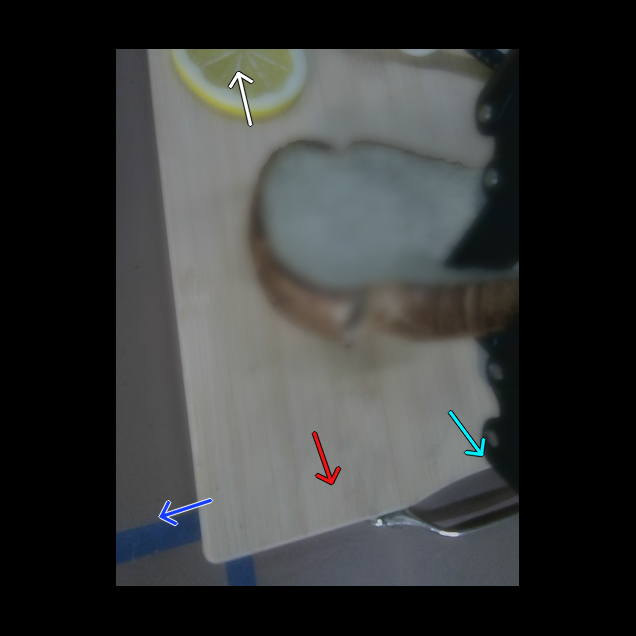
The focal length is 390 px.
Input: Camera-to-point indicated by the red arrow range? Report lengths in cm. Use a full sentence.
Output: In this image, the depth of the point indicated by the red arrow is roughly 14.4 cm.
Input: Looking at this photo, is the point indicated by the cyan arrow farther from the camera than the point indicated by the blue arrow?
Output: yes
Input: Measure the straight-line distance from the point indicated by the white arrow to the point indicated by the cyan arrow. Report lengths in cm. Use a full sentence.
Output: distance from the point indicated by the white arrow to the point indicated by the cyan arrow is roughly 19.2 cm
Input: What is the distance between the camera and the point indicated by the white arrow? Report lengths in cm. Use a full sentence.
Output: Seen from the camera, the point indicated by the white arrow lies at a depth of 16.4 cm.
